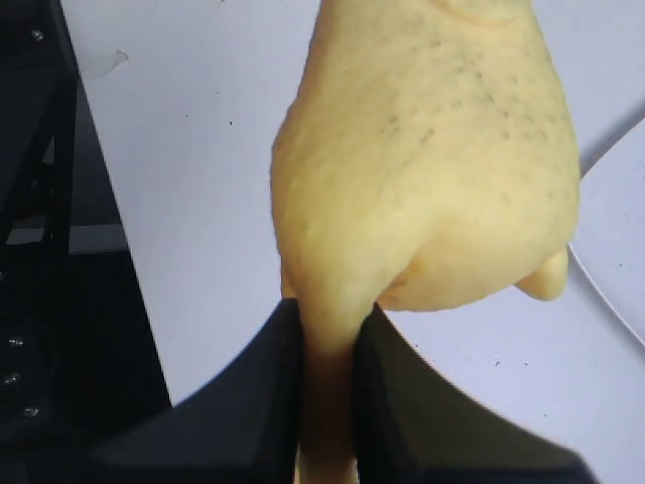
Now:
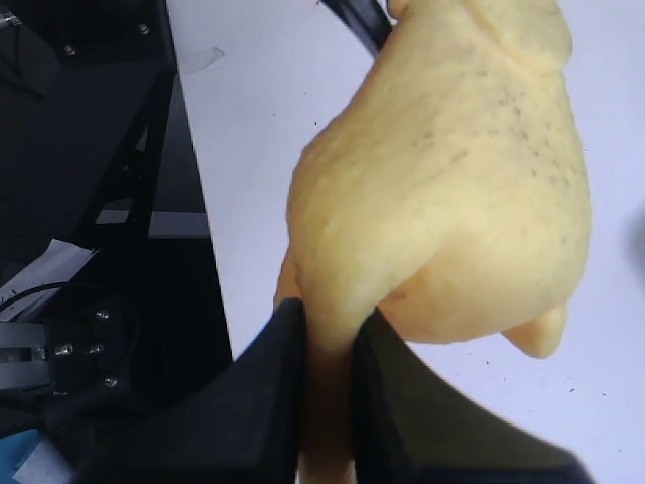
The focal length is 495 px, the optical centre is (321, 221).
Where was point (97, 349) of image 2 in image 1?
[13, 379]
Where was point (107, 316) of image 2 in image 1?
[21, 342]
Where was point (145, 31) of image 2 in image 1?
[39, 37]
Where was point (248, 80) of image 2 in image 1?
[156, 82]
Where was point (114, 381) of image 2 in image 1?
[35, 410]
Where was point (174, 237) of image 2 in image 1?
[98, 251]
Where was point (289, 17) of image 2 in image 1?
[194, 15]
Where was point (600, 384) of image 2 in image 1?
[523, 353]
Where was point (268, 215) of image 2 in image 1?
[189, 220]
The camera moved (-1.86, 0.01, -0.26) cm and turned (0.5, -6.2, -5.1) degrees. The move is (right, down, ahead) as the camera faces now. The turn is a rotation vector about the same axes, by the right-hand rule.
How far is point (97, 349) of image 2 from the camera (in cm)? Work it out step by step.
Match in image 1: (13, 379)
Lens distortion: small
Without the rotation = (13, 379) rotated by (-0.5, 6.2, 5.1) degrees = (70, 350)
Parallax in x = 70 - 97 = -27 px
Pixels from centre = 70 - 321 = -251 px
Depth = (focal length · move right - pixels from centre · move ahead) / parallax = (495 · (-1.86) - (-251) · (-0.26)) / (-27) = (-920.7 - 65.26) / (-27) = -985.96 / (-27) = 36.5 cm
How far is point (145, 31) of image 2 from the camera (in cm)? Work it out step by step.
Match in image 1: (39, 37)
Lens distortion: small
Without the rotation = (39, 37) rotated by (-0.5, 6.2, 5.1) degrees = (123, 30)
Parallax in x = 123 - 145 = -22 px
Pixels from centre = 123 - 321 = -198 px
Depth = (focal length · move right - pixels from centre · move ahead) / parallax = (495 · (-1.86) - (-198) · (-0.26)) / (-22) = (-920.7 - 51.48) / (-22) = -972.18 / (-22) = 44.2 cm
